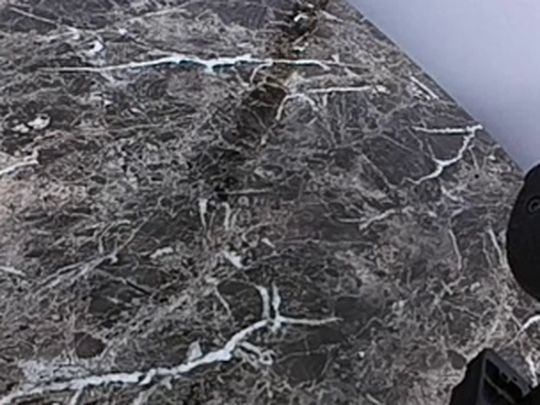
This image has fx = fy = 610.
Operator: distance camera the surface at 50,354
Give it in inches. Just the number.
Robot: 11.5
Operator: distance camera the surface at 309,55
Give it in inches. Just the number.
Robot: 23.4
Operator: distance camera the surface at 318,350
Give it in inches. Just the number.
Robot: 14.2
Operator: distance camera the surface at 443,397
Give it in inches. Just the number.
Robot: 14.7
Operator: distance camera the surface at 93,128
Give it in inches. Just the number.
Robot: 16.3
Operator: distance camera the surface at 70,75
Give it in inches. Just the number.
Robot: 17.4
